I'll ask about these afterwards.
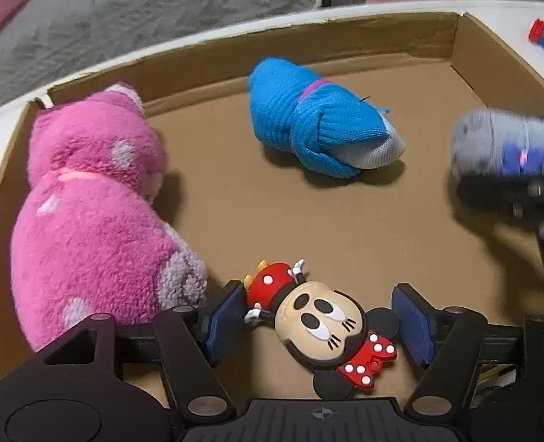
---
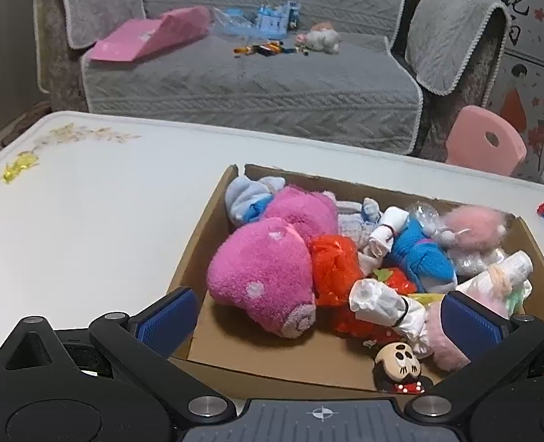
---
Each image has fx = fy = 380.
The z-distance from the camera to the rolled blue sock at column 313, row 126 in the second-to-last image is 6.7 in.
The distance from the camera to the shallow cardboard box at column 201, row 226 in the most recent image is 12.2 in.
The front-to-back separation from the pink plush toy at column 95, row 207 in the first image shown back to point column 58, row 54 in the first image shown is 26.6 in.
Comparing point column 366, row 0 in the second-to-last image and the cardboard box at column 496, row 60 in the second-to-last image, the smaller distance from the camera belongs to the cardboard box at column 496, row 60 in the second-to-last image.
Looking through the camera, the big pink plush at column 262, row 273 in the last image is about 10.1 in away.
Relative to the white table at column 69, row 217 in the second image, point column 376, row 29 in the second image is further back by 40.7 in.
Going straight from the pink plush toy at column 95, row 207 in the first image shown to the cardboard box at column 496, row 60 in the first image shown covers 9.8 in.
